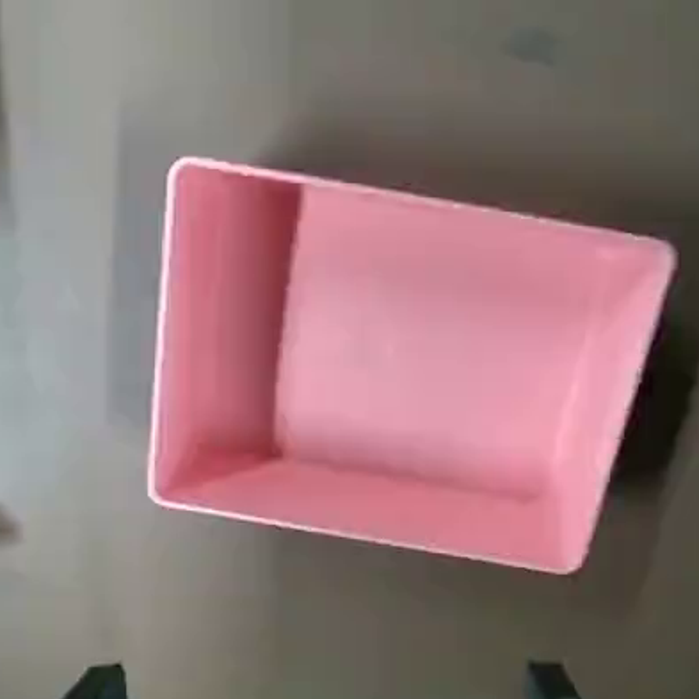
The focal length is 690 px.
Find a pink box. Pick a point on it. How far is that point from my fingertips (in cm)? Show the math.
Where the fingertips would meet: pixel (332, 669), depth ≈ 15.6 cm
Pink box: pixel (390, 367), depth ≈ 56.2 cm
Forward = object depth - fingertip depth = 56.2 - 15.6 = 40.6 cm
Right of the fingertips ≈ 2.5 cm
Down from the fingertips ≈ -10.4 cm
Distance = sqrt(forward^2 + right^2 + down^2) = sqrt(40.6^2 + 2.5^2 + (-10.4)^2) = 42.0 cm
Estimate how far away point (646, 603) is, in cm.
62.3
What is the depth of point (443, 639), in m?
0.647
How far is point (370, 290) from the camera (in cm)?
54.4
